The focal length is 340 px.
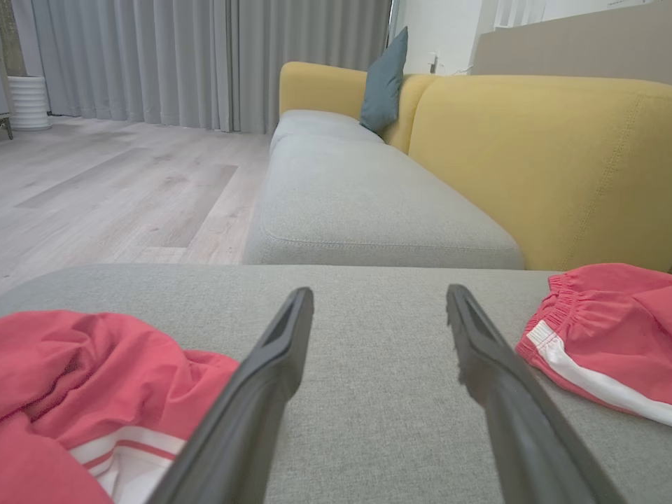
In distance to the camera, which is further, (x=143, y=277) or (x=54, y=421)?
(x=143, y=277)

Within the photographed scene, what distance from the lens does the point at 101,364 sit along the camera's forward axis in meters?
0.220

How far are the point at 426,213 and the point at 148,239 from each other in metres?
1.018

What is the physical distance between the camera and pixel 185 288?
1.260 feet

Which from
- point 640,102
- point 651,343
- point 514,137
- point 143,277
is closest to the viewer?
point 651,343

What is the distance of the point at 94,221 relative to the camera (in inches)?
54.14

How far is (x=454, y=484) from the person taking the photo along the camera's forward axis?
0.193 metres

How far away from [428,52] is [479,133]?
158.2cm

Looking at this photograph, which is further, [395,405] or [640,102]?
[640,102]

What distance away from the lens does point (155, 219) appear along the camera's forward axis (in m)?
1.439

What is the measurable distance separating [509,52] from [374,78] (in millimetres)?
745

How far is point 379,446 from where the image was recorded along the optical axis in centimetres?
21.3

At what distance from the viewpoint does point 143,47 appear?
10.316ft

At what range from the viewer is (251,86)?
3.361 metres

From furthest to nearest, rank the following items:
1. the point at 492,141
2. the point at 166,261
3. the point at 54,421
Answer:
1. the point at 166,261
2. the point at 492,141
3. the point at 54,421

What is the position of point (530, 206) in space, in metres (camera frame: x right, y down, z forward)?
(0.430, -0.101, 0.717)

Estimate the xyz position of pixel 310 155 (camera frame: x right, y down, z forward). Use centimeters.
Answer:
(-7.5, -30.0, 109.1)

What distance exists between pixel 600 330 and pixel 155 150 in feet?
9.097

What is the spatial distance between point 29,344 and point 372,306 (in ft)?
0.864

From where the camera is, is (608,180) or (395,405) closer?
(395,405)

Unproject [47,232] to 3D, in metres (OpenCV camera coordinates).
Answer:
(-0.987, -0.067, 1.269)

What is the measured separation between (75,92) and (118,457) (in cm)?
402.0

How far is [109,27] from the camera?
3061 millimetres
